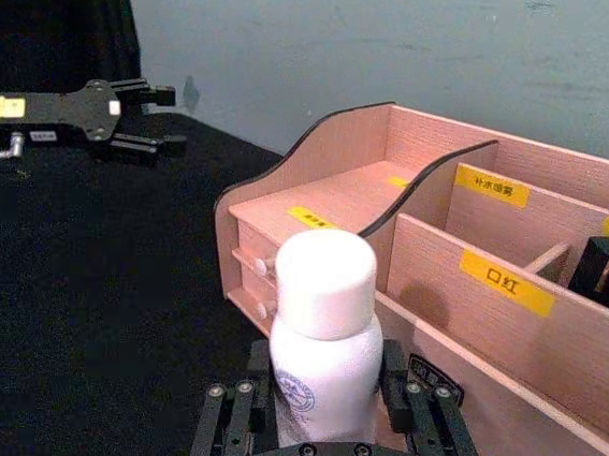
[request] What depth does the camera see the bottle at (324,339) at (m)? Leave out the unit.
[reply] 0.134
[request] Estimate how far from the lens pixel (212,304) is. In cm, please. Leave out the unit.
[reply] 34.8
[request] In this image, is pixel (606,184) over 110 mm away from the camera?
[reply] Yes.
